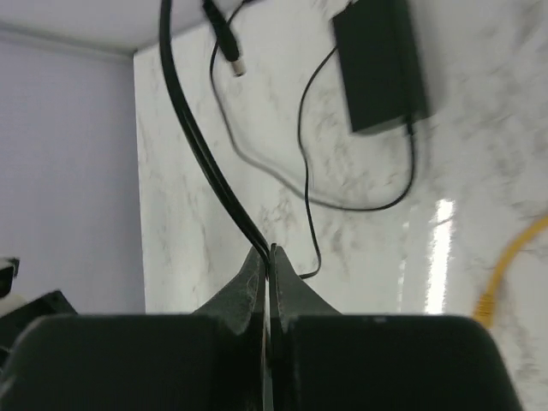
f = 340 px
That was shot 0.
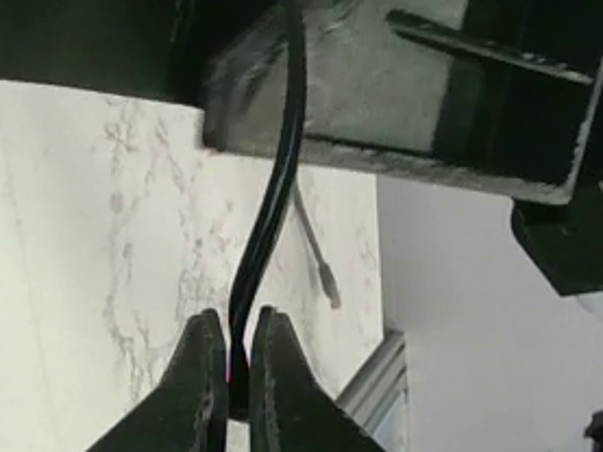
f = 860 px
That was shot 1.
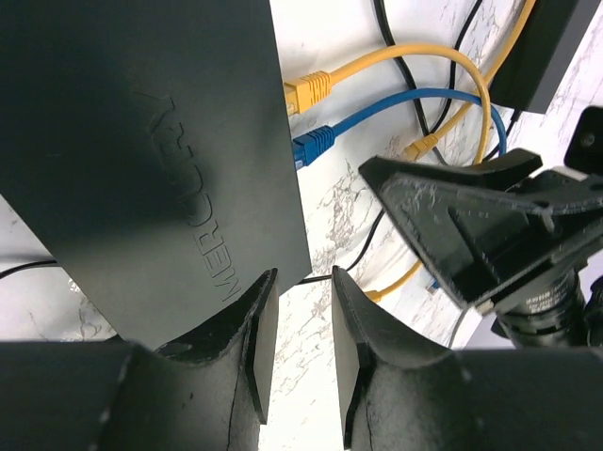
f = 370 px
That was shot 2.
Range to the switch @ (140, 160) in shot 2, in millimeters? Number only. 121
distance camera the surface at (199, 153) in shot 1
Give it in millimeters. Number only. 568
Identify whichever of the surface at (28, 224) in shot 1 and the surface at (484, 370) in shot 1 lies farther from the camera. surface at (484, 370) in shot 1
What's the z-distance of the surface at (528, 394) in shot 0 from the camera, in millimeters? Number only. 245
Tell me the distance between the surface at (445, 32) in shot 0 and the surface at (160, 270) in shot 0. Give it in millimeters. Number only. 617
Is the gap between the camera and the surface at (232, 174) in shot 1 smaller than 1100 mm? yep
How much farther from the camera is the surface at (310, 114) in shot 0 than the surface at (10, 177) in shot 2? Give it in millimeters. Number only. 263
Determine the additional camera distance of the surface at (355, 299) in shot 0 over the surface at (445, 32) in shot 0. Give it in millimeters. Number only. 88
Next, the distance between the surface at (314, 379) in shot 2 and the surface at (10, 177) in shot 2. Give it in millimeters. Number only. 329
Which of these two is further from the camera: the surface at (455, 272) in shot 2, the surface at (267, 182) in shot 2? surface at (455, 272) in shot 2
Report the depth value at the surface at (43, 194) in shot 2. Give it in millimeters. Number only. 107
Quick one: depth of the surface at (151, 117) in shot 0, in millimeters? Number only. 637
